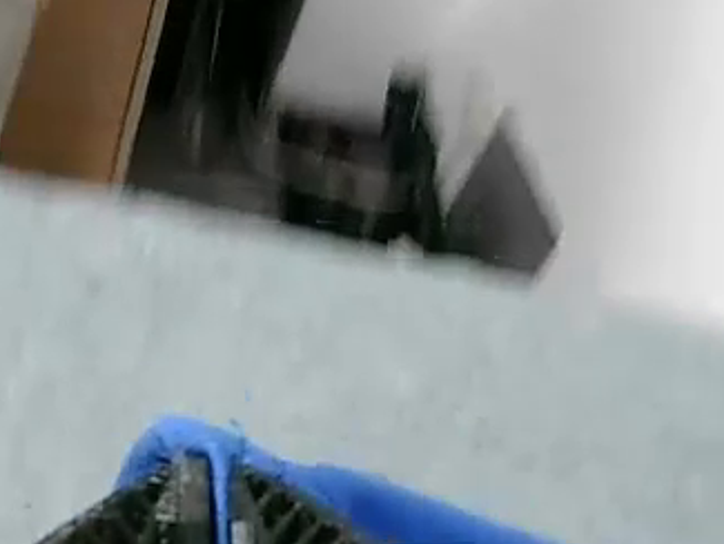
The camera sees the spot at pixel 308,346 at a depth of 0.546 m.
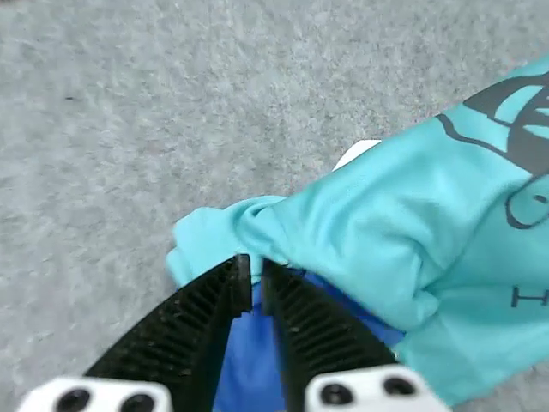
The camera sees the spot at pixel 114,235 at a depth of 0.229 m.
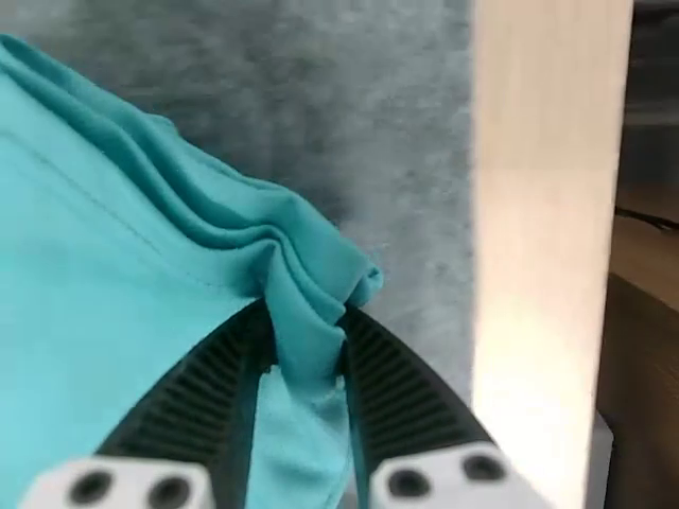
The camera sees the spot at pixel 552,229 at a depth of 0.149 m.
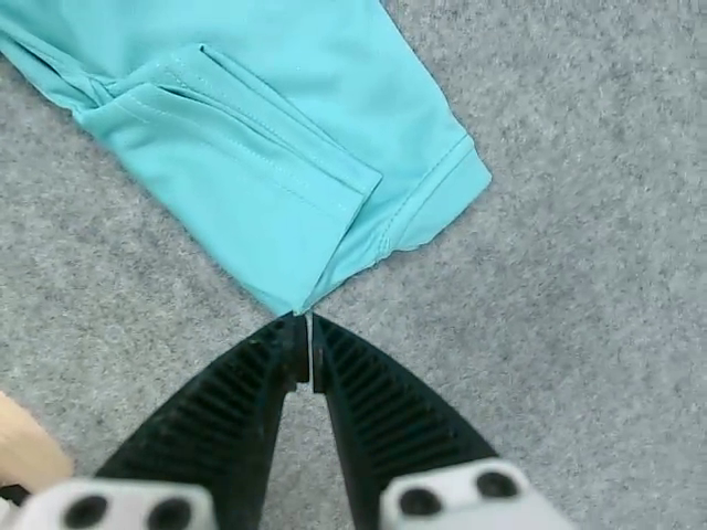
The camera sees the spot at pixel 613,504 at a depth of 0.361 m.
